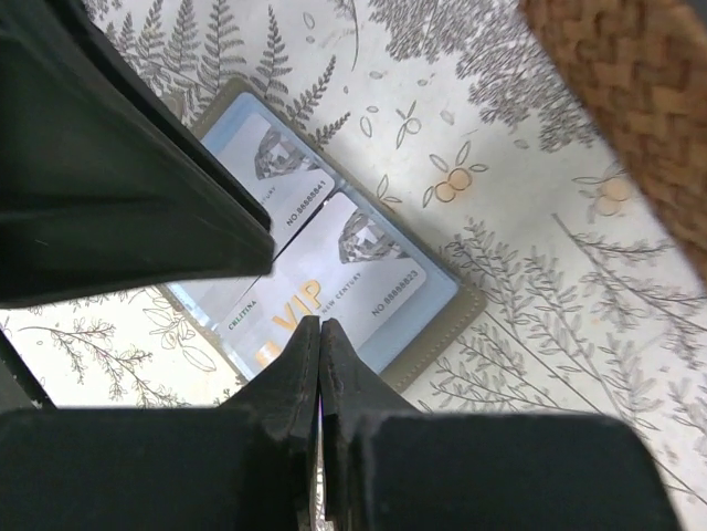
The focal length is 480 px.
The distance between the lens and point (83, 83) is 10 cm.
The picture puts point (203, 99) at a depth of 23 cm.
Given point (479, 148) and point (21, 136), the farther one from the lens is point (479, 148).
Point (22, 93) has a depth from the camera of 10 cm.
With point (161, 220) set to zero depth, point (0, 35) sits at -3 cm.
